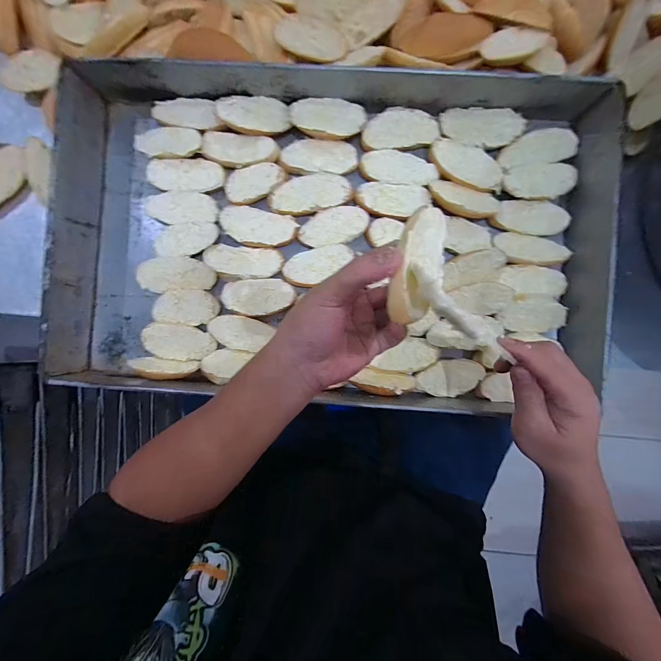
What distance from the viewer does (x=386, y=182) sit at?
0.38 metres

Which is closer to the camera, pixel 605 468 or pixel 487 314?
pixel 487 314

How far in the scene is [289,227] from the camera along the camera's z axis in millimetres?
379

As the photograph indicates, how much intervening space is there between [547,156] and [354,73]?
24.6 cm

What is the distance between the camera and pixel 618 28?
340mm

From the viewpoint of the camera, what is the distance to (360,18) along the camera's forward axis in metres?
0.36

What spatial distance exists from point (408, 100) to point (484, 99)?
0.09 m

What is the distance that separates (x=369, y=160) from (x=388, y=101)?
0.07 meters

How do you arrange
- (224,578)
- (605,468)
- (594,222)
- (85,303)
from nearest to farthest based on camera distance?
(224,578) < (594,222) < (85,303) < (605,468)

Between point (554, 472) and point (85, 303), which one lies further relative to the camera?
point (85, 303)

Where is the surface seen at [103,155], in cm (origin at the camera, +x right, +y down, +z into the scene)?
(-29.5, -22.7, 39.8)

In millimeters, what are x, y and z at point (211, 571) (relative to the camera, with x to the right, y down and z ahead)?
(-82, 166, 212)

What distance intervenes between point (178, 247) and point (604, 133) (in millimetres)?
505

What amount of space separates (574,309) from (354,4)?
0.44 m

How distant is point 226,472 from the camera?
0.27 meters

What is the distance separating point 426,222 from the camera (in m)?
0.22

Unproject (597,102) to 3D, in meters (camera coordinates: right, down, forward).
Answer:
(0.298, -0.254, 0.342)

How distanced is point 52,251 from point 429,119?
462mm

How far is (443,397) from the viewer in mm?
376

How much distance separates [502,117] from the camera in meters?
0.37

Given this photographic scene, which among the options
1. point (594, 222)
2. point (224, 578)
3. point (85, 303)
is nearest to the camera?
point (224, 578)

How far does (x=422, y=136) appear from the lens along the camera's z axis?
37.5 centimetres
